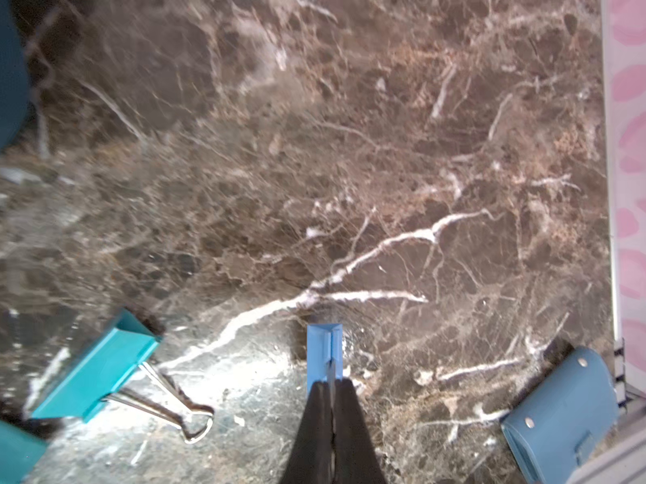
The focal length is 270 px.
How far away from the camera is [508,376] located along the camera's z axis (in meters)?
0.232

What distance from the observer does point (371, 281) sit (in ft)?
0.628

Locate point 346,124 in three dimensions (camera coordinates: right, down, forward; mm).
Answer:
(16, -73, 180)

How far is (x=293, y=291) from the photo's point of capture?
0.580ft

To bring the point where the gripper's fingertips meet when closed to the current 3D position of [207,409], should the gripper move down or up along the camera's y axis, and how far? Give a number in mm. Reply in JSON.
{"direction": "down", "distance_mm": 45}

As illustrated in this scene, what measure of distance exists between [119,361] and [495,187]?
27.4 cm

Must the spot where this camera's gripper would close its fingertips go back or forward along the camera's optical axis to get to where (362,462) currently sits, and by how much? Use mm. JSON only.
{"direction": "back", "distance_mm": 34}

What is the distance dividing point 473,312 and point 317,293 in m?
0.132

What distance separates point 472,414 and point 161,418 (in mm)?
230

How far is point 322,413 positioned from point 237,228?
11.5 centimetres

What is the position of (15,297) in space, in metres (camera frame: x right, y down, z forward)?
(-0.154, 0.026, 0.138)

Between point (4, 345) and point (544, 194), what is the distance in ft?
1.232

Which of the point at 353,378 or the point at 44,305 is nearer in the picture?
the point at 44,305

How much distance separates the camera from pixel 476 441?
226mm

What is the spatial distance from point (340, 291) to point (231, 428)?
0.105 metres

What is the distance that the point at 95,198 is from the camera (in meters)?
0.145

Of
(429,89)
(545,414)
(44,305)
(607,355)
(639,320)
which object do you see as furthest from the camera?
(639,320)

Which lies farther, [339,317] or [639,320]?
[639,320]

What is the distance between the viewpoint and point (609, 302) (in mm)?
265

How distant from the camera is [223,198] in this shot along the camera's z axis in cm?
16.2

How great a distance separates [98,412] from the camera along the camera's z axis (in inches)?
5.76

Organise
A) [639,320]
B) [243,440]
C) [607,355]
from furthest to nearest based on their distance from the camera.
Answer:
[639,320] → [607,355] → [243,440]

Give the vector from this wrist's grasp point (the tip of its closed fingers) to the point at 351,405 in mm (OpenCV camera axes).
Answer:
(7, -6, -16)

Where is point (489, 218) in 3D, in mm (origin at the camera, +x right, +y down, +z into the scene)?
(134, -17, 218)

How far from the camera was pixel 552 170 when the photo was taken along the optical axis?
0.234 meters

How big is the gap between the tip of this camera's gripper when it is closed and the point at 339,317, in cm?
9.2
